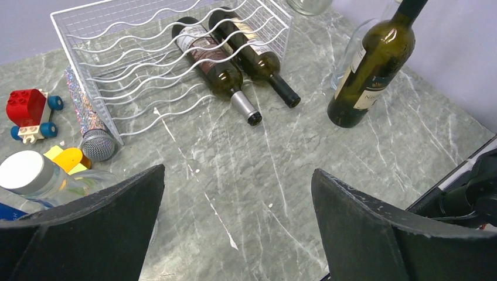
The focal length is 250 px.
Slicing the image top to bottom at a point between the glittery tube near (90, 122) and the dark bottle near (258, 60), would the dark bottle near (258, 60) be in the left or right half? Right.
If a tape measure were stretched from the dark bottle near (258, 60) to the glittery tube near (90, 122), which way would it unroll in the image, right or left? Left.
